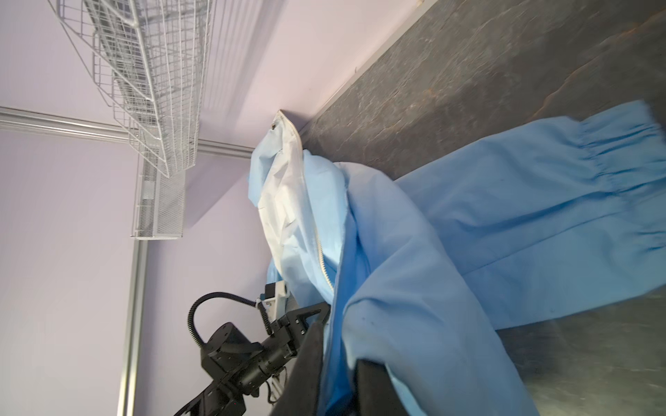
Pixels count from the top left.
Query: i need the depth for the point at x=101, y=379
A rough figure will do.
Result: Looks like 58cm.
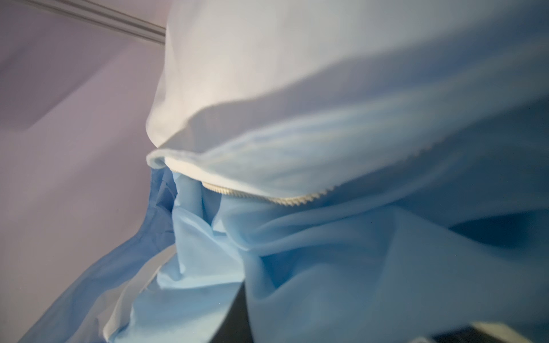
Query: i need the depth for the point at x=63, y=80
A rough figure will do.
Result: Looks like 43cm.
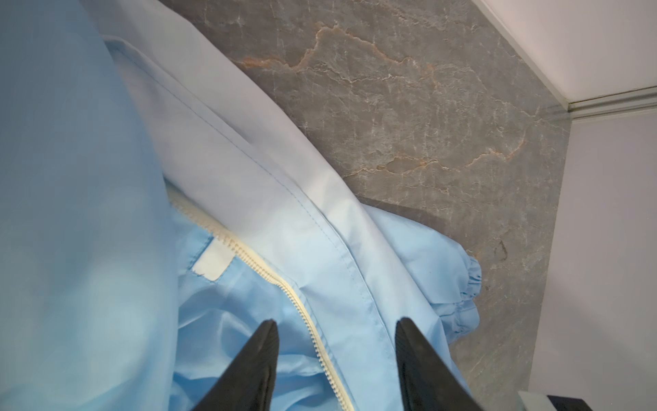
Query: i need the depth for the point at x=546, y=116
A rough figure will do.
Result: Looks like 44cm.
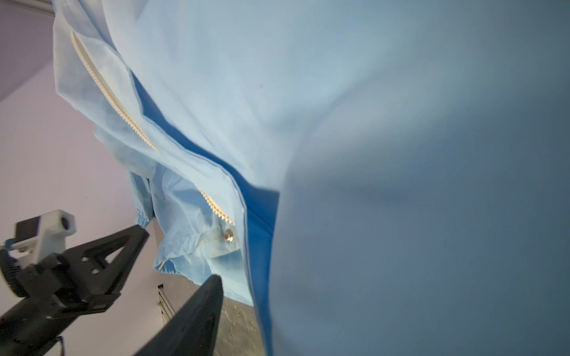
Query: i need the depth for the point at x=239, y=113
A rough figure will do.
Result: Looks like 8cm.
